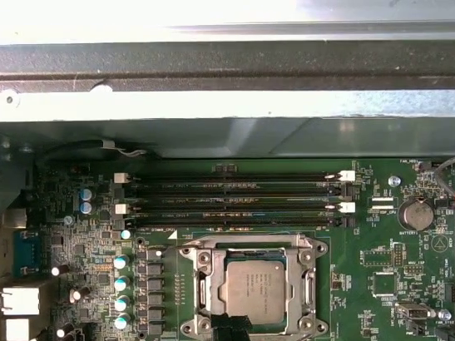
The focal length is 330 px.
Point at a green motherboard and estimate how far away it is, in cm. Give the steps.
Pixel: (330, 251)
Endpoints: (59, 277), (454, 277)
Span in the image = 454 - 59 = 395 px
Real span ≈ 27.9 cm
Distance = focal length * real span / span in the image = 330 * 27.9 / 395 = 23.3 cm
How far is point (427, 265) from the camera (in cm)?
23.0
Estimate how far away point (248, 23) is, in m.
0.249
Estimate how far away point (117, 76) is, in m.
0.080
